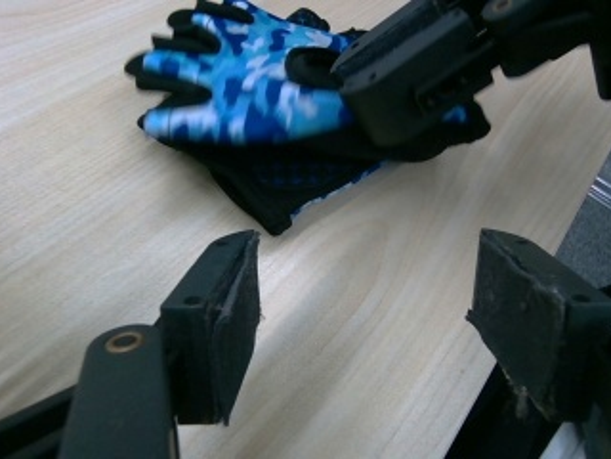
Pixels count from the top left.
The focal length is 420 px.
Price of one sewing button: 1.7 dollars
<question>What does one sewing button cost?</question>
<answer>1.7 dollars</answer>
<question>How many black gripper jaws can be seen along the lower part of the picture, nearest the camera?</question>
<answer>There are two black jaws in the lower part of the picture.</answer>
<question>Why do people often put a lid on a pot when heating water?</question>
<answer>A lid traps heat and steam, so the water boils faster.</answer>
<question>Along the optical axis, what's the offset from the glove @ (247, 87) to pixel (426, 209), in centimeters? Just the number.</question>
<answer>2.9</answer>
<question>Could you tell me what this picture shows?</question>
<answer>Blue camouflage-patterned gloves with black trim lie on a light wood-grain table, with a black robot gripper in the foreground and another black mechanical part reaching over the gloves.</answer>
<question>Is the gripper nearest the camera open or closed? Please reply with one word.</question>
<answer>Open</answer>
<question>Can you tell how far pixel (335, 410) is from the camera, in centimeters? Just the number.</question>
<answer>12.5</answer>
